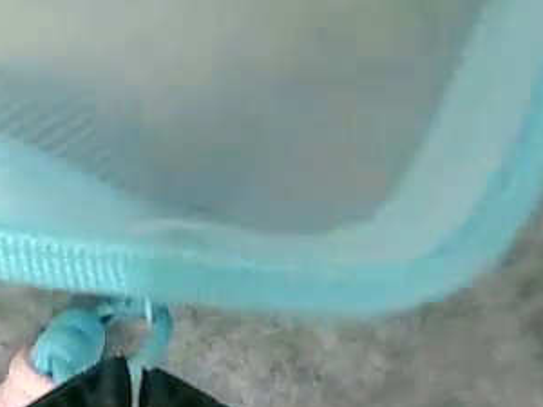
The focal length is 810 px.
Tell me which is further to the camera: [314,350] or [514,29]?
[314,350]

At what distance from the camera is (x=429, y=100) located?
138mm

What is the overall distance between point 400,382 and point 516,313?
2.6cm

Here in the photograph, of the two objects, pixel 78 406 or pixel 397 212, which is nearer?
pixel 78 406

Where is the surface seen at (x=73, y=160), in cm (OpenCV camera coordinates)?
(-3.4, -0.8, 14.0)

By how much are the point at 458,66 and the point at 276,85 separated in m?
0.029

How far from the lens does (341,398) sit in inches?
6.54

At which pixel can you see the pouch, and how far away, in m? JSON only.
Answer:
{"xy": [201, 132], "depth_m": 0.139}

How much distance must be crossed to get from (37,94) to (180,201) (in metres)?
0.031

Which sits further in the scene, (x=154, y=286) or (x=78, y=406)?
(x=154, y=286)

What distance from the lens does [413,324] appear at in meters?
0.158

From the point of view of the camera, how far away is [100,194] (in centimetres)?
14.3

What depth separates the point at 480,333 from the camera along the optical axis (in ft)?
0.521

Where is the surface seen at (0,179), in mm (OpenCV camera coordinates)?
(-48, -4, 141)

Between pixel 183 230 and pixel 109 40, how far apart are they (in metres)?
0.036

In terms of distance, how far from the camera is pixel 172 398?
12.2cm

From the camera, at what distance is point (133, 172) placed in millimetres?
142

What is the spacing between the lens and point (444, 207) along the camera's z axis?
0.149m
